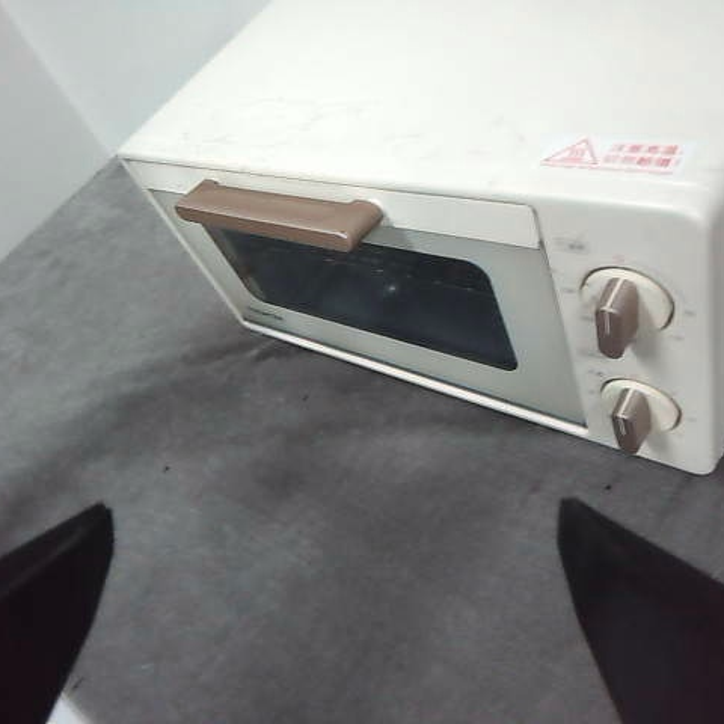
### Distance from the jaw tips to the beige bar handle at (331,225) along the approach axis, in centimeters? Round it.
22 cm along the approach axis.

